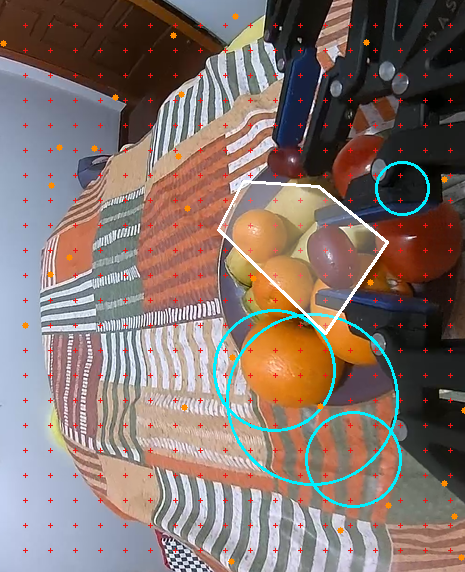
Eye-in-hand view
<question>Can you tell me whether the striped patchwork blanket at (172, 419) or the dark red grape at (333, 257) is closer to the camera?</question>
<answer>dark red grape</answer>
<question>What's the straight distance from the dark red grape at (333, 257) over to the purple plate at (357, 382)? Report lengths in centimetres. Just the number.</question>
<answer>11.3</answer>
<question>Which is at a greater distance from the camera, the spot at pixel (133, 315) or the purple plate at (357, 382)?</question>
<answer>spot at pixel (133, 315)</answer>
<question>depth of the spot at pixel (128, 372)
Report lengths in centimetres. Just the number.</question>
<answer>37.8</answer>
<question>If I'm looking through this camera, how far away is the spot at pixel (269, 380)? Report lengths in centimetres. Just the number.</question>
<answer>16.2</answer>
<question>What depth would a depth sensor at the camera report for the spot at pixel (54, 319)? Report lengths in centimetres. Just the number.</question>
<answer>52.0</answer>
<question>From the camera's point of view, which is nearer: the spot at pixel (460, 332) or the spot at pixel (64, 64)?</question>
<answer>spot at pixel (460, 332)</answer>
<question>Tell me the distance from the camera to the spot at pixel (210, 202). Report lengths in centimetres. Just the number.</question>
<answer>28.5</answer>
